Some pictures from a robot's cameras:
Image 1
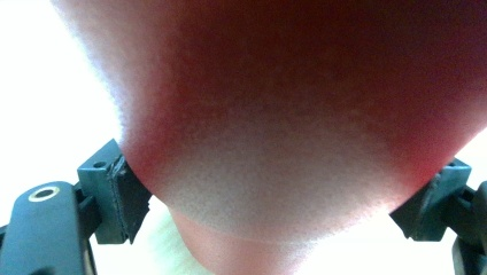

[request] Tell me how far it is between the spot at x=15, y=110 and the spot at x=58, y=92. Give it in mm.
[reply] Approx. 37 millimetres
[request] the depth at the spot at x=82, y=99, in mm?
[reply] Approx. 237 millimetres
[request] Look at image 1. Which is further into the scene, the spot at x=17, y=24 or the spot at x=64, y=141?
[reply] The spot at x=17, y=24
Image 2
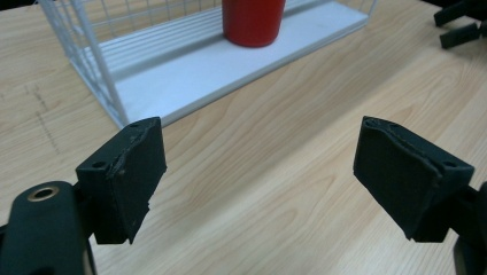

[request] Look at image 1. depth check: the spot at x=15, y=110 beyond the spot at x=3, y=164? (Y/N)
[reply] Y
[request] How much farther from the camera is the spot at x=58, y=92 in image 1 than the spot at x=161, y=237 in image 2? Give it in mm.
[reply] 64 millimetres
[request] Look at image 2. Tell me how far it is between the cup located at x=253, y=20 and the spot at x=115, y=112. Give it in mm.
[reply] Approx. 183 millimetres
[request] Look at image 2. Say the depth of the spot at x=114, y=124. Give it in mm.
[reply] Approx. 238 millimetres
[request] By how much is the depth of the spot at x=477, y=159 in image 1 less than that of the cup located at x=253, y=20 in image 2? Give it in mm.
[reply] 67 millimetres
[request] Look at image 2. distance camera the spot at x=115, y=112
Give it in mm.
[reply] Approx. 234 millimetres
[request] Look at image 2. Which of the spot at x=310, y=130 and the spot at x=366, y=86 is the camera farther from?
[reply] The spot at x=366, y=86
